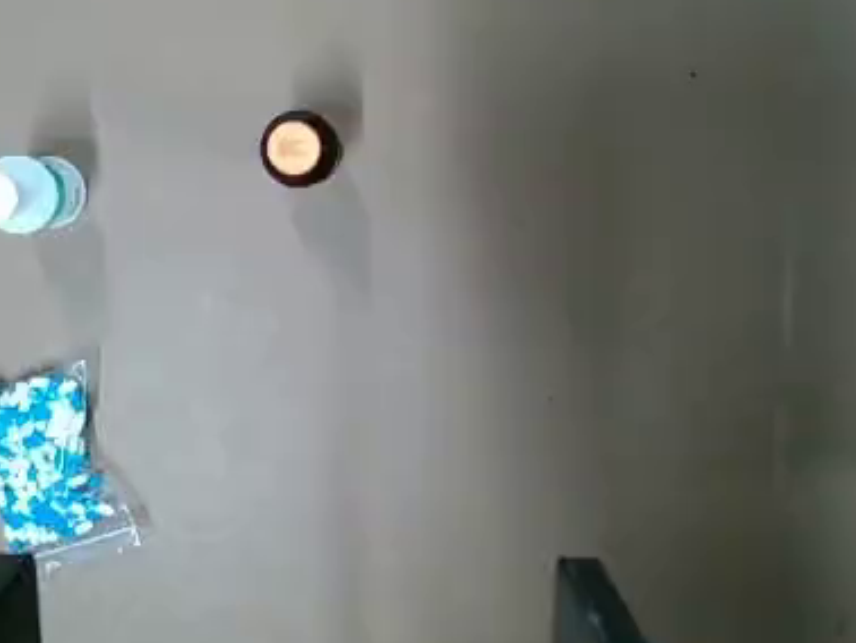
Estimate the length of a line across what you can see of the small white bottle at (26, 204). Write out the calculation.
True size ≈ 4.5 cm
Edges: (26, 157), (26, 234)
Size in pixels = 234 − 157 = 77 px
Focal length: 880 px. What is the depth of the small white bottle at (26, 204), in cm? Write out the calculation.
Distance = focal length × true size / size in pixels = 880 × 4.5 / 77 = 51.4 cm
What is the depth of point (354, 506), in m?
0.602
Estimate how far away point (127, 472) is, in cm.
60.3
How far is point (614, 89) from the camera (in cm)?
56.2
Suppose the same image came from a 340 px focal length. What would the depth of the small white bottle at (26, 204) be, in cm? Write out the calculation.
Distance = focal length × true size / size in pixels = 340 × 4.5 / 77 = 19.9 cm
